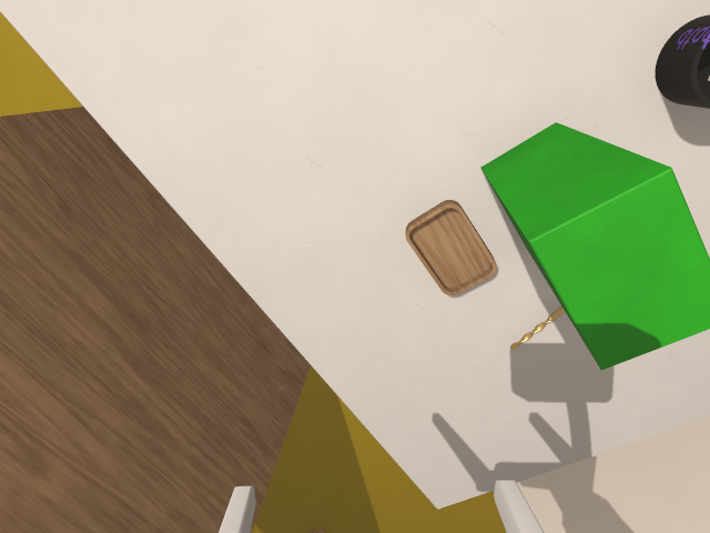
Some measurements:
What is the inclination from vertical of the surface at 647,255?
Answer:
Around 90°
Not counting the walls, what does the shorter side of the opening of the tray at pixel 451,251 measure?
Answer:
Around 0.042 m
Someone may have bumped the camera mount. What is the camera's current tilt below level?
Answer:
Around 64°
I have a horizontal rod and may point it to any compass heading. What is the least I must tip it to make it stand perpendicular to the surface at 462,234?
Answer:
Around 90°
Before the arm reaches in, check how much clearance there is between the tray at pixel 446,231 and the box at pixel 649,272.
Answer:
Around 0.025 m
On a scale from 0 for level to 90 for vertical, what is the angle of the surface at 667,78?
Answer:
Around 90°
